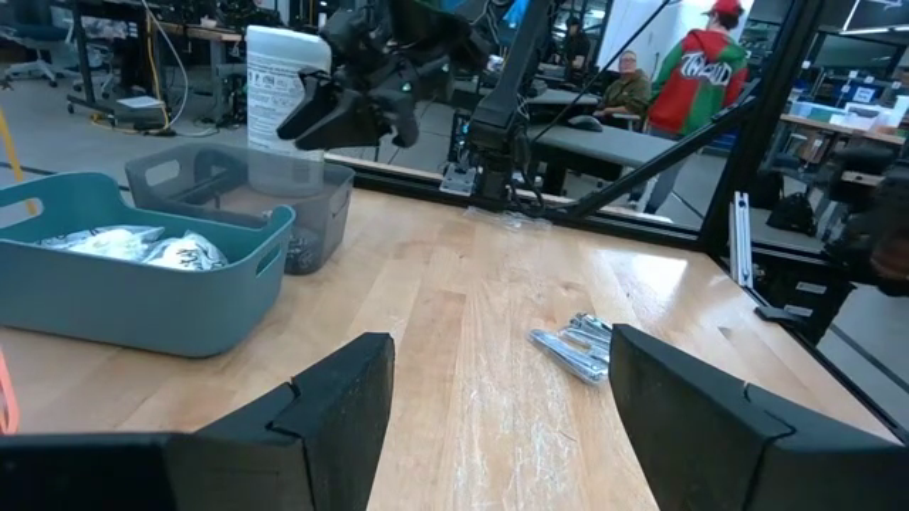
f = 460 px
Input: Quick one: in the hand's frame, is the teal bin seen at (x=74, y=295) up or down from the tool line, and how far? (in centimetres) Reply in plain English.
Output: The up/down move of the end effector in its own frame that lines it up with the teal bin seen at (x=74, y=295) is 6.7 centimetres down.
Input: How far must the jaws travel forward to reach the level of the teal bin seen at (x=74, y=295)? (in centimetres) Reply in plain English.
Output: The forward offset of the teal bin seen at (x=74, y=295) from the gripper's fingertips along the tool axis is 17.1 centimetres.
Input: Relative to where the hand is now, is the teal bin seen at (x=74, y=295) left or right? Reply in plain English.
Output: The side of the gripper that the teal bin seen at (x=74, y=295) is on is the left.
